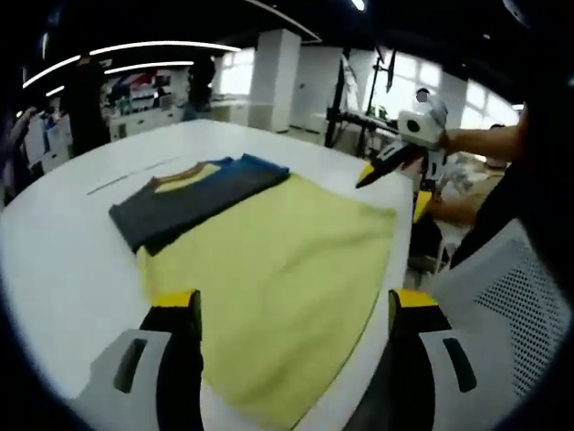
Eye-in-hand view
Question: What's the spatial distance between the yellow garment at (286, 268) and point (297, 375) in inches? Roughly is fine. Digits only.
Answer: 5

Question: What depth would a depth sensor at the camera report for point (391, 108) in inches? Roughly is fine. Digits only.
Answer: 131

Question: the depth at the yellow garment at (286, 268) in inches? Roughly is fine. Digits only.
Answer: 8

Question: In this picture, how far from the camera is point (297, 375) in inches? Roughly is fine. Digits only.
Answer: 4

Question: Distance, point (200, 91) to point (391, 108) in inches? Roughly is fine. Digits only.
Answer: 148

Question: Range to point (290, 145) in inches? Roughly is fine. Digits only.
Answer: 25

